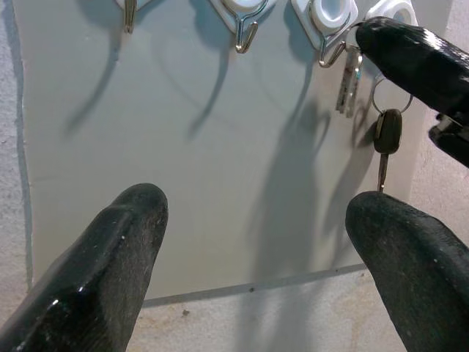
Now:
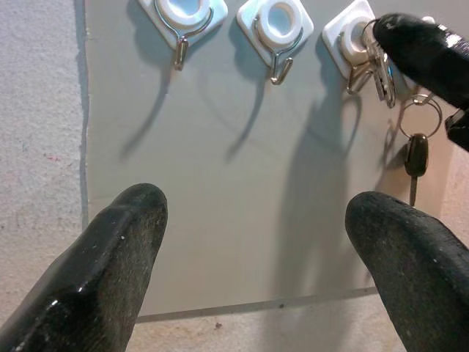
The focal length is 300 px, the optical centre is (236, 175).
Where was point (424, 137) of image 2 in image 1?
[398, 113]
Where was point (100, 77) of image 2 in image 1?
[34, 38]
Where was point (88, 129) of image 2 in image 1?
[23, 100]
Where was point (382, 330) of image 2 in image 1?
[353, 308]
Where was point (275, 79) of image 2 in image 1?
[239, 47]
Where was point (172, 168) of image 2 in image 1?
[127, 145]
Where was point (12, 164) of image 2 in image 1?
out of view
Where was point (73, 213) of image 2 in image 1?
[12, 198]
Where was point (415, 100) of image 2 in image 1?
hidden
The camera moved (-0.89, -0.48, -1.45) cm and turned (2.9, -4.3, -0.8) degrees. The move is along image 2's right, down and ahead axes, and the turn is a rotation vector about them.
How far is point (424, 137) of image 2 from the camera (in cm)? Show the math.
In image 1: (398, 113)
Lens distortion: small
Corrected for the turn = (398, 113) rotated by (-2.9, 4.3, 0.8) degrees = (427, 129)
Parallax in y = 129 − 137 = -8 px, too small to triangulate
Depth ≈ 23.5 cm
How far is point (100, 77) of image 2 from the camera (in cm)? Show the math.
In image 1: (34, 38)
Lens distortion: small
Corrected for the turn = (34, 38) rotated by (-2.9, 4.3, 0.8) degrees = (71, 59)
Parallax in x = 71 − 100 = -29 px
Pixels from centre = 71 − 236 = -165 px
Depth = (focal length × move right − pixels from centre × move ahead) ÷ parallax = (300 × (-0.89) − (-165) × (-1.45)) ÷ (-29) = (-267 − 239.25) ÷ (-29) = -506.25 ÷ (-29) = 17.5 cm
